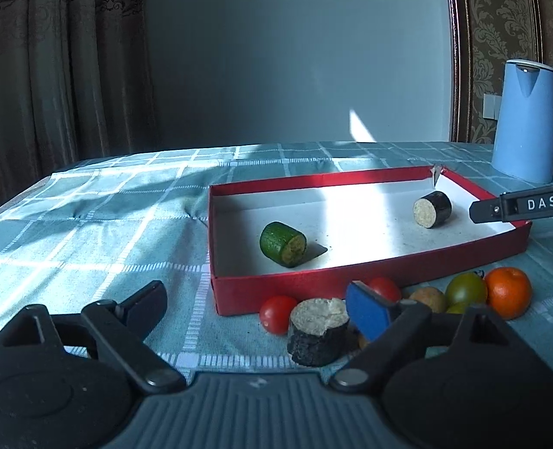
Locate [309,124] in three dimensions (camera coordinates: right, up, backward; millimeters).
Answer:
(130, 382, -1189)

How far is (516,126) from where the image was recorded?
0.466 meters

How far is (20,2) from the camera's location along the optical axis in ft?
1.702

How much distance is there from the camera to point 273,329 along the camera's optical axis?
0.647 feet

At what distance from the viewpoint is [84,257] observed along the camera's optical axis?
0.283m

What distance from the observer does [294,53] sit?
3.557ft

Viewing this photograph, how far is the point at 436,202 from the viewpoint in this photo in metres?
0.313

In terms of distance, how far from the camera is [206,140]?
1.299m

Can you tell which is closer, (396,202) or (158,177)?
(396,202)

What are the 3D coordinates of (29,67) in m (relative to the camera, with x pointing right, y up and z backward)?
(-0.700, 0.439, -0.632)

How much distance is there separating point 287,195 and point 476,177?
1.162 feet

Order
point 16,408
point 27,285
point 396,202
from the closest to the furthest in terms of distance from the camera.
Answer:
point 16,408 → point 27,285 → point 396,202

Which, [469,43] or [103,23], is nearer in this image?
[469,43]

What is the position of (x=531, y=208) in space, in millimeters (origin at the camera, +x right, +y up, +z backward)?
(173, 8, -168)

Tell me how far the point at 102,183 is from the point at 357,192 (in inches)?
16.35

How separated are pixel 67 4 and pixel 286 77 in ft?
2.795

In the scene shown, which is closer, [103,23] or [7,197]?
[7,197]

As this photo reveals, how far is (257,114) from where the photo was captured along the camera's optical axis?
1214mm

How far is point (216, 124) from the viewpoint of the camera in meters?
1.260

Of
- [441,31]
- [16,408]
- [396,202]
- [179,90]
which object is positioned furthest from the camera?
[179,90]

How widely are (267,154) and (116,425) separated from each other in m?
0.604

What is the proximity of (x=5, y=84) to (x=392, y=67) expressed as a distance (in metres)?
1.279

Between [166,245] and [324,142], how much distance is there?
1.633 feet
